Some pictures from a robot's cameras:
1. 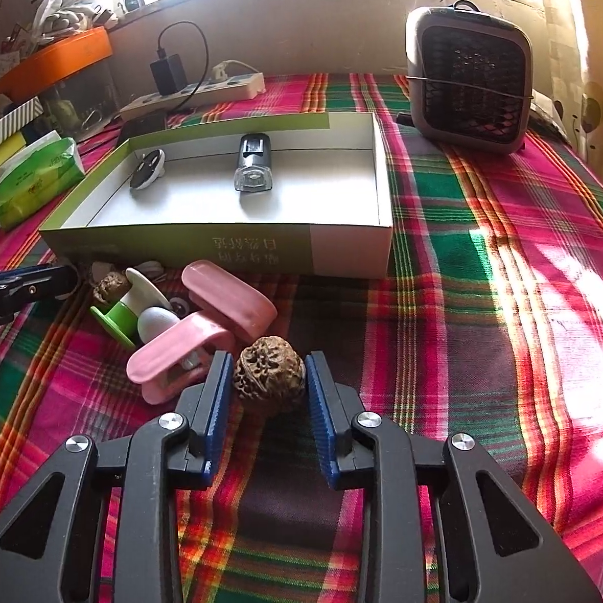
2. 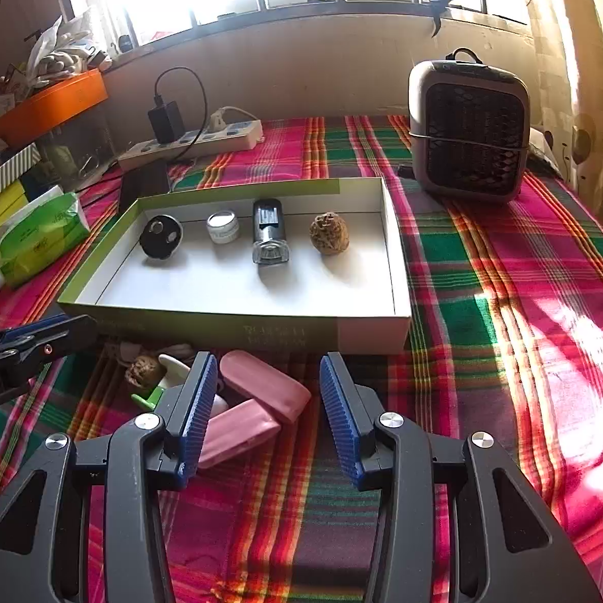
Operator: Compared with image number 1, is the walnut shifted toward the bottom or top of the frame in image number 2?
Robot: top
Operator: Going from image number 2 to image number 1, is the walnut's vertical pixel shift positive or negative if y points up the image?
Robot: negative
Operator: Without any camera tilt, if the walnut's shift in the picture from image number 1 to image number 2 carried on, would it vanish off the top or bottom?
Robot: top
